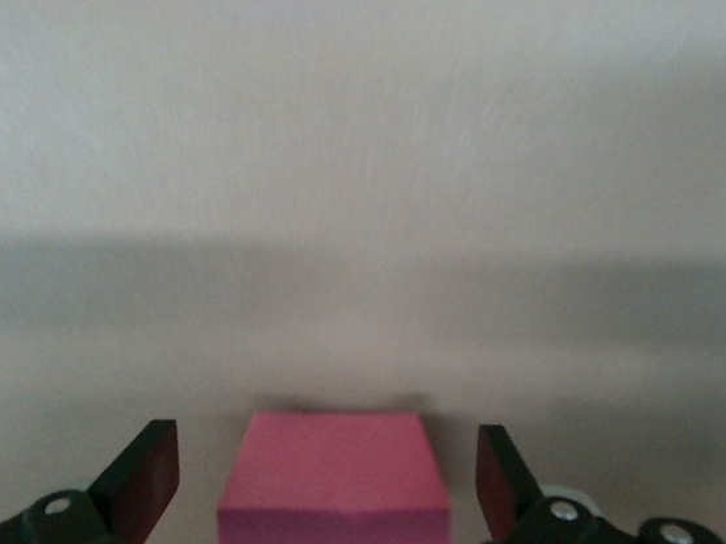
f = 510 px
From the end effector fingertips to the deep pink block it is 2.9 cm.
